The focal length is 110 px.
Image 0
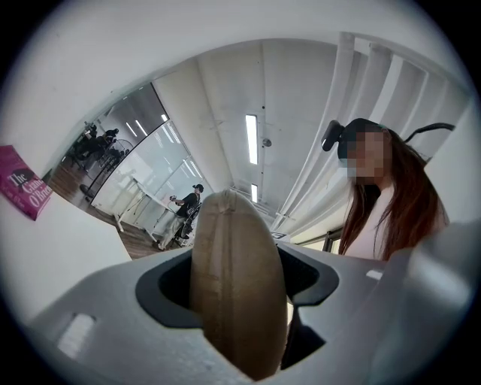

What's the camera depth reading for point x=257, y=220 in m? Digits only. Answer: 0.08
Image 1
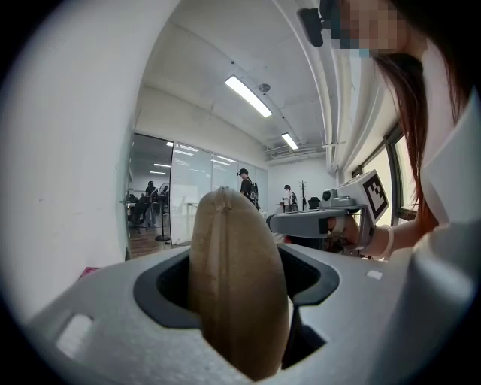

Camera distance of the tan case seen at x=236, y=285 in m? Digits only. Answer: 0.07
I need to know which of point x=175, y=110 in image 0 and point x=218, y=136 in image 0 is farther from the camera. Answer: point x=218, y=136 in image 0
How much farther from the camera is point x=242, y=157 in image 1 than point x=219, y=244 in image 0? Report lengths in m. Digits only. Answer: 4.04
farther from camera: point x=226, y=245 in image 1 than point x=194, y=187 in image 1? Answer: no
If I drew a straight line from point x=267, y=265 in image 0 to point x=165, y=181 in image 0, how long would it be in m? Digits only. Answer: 3.35
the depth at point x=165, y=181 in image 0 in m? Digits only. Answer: 2.73
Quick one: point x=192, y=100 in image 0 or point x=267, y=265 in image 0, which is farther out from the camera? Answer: point x=192, y=100 in image 0
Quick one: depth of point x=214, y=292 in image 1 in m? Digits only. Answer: 0.07
